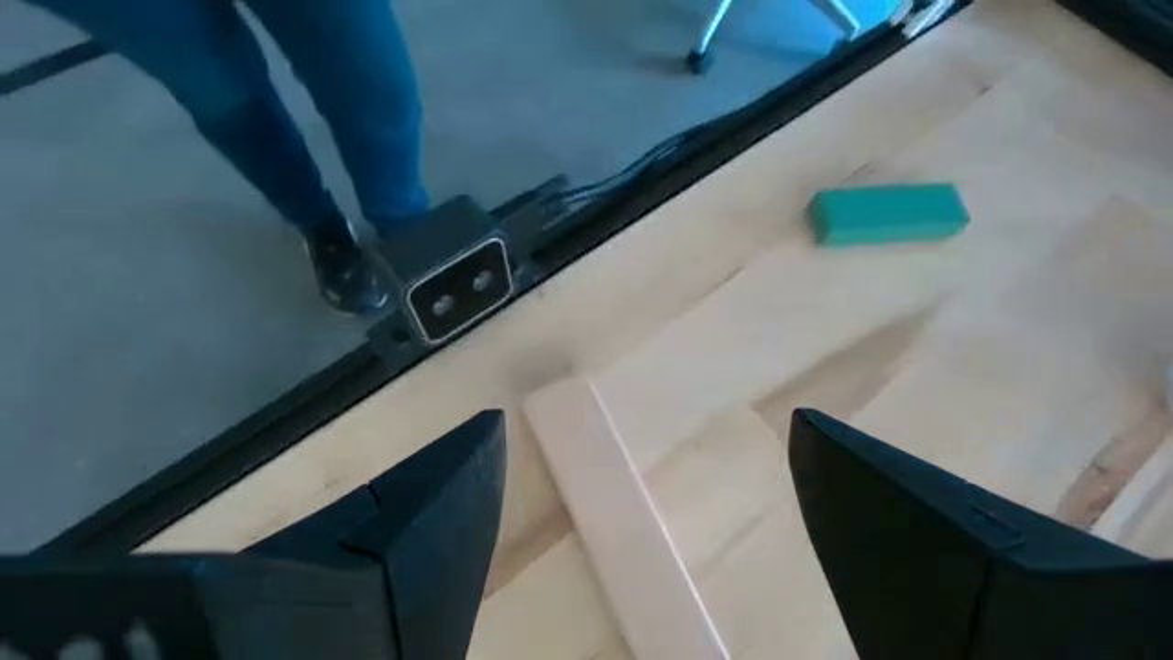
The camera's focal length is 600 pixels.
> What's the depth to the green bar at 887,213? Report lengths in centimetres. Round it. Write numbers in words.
twenty-nine centimetres
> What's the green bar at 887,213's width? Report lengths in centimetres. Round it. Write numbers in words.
three centimetres
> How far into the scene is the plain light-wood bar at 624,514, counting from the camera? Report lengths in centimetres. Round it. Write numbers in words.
twenty-two centimetres
